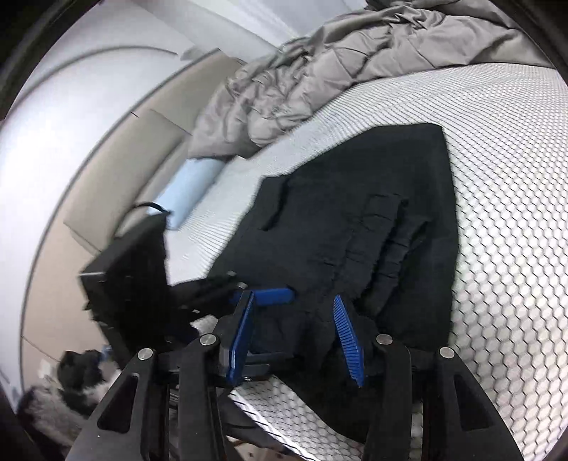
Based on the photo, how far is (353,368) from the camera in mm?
69

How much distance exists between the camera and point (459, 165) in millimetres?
145

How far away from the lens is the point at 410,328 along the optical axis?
0.110m

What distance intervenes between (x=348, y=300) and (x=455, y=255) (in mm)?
82

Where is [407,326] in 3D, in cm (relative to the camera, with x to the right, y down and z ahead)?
(7.2, 5.2, 11.3)

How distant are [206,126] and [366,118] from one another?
766 mm

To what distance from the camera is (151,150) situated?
101.4 centimetres

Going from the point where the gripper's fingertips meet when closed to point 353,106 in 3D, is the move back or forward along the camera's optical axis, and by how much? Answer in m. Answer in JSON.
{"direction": "forward", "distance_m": 0.256}

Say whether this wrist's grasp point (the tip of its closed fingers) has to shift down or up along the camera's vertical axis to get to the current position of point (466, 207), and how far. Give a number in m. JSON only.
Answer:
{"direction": "up", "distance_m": 0.063}

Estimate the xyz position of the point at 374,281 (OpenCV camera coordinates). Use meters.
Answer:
(0.056, 0.027, 0.137)

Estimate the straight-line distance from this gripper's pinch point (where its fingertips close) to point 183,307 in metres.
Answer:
0.090

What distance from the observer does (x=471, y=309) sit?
0.090 m

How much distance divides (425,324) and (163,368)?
13.6cm

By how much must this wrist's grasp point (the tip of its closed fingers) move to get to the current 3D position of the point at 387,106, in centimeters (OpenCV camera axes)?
(16.4, -26.7, 16.3)

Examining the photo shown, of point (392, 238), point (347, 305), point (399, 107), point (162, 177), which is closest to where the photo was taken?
point (347, 305)

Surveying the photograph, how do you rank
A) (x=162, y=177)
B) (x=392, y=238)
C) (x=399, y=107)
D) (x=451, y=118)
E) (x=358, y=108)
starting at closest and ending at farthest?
(x=392, y=238), (x=451, y=118), (x=399, y=107), (x=358, y=108), (x=162, y=177)

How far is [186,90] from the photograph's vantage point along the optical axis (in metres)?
1.136

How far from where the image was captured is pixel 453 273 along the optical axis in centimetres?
10.9

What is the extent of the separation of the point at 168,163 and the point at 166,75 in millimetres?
840

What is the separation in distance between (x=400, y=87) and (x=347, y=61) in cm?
23.9

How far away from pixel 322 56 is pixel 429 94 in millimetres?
416

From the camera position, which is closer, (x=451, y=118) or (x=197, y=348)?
(x=197, y=348)

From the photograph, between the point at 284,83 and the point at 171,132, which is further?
the point at 171,132

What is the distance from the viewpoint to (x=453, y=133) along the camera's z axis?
6.56 inches

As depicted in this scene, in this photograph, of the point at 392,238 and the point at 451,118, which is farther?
the point at 451,118

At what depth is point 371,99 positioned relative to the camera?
34.6cm

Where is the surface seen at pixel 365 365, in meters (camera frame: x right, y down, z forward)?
(0.026, 0.043, 0.064)
